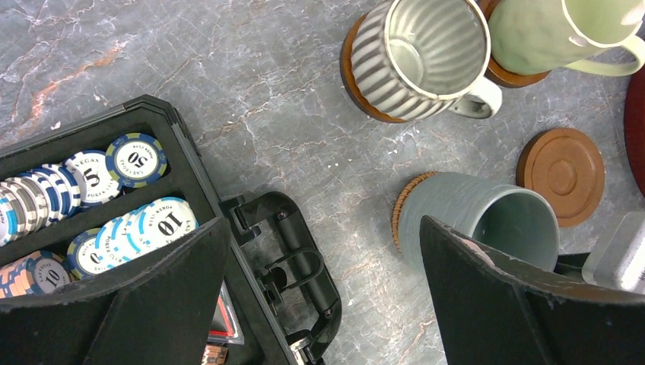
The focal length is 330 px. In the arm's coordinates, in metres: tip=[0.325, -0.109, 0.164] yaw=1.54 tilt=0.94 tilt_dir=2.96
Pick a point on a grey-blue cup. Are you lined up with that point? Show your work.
Grey-blue cup: at (500, 213)
Spot straight below the gripper: (292, 211)
Error right in the image ≈ 0.183 m
Error up in the image ≈ -0.003 m
Image right, in the arm's axes = (cos(yaw), sin(yaw)) = (cos(1.54), sin(1.54)) = (0.031, 1.000)
Image up, in the arm's axes = (-sin(yaw), cos(yaw)) = (-1.000, 0.031)
Move = error right × image right + error up × image up = 0.183 × (0.031, 1.000) + (-0.003) × (-1.000, 0.031) = (0.009, 0.183) m
New position = tip + move = (0.325, -0.109) + (0.009, 0.183) = (0.334, 0.074) m
Distance to move = √(0.009² + 0.183²) = 0.183 m
Lined up (within 0.02 m)? 0.183 ≥ 0.02, so no
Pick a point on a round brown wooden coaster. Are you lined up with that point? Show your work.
Round brown wooden coaster: at (560, 166)
Spot straight below the gripper: (292, 211)
Error right in the image ≈ 0.299 m
Error up in the image ≈ 0.044 m
Image right, in the arm's axes = (cos(yaw), sin(yaw)) = (cos(1.54), sin(1.54)) = (0.031, 1.000)
Image up, in the arm's axes = (-sin(yaw), cos(yaw)) = (-1.000, 0.031)
Move = error right × image right + error up × image up = 0.299 × (0.031, 1.000) + 0.044 × (-1.000, 0.031) = (-0.035, 0.300) m
New position = tip + move = (0.325, -0.109) + (-0.035, 0.300) = (0.290, 0.191) m
Distance to move = √((-0.035)² + 0.300²) = 0.302 m
Lined up (within 0.02 m)? 0.302 ≥ 0.02, so no
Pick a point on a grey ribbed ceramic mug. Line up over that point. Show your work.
Grey ribbed ceramic mug: at (422, 41)
Spot straight below the gripper: (292, 211)
Error right in the image ≈ 0.120 m
Error up in the image ≈ 0.157 m
Image right, in the arm's axes = (cos(yaw), sin(yaw)) = (cos(1.54), sin(1.54)) = (0.031, 1.000)
Image up, in the arm's axes = (-sin(yaw), cos(yaw)) = (-1.000, 0.031)
Move = error right × image right + error up × image up = 0.120 × (0.031, 1.000) + 0.157 × (-1.000, 0.031) = (-0.153, 0.125) m
New position = tip + move = (0.325, -0.109) + (-0.153, 0.125) = (0.172, 0.016) m
Distance to move = √((-0.153)² + 0.125²) = 0.198 m
Lined up before moving (within 0.02 m)? 0.198 ≥ 0.02, so no
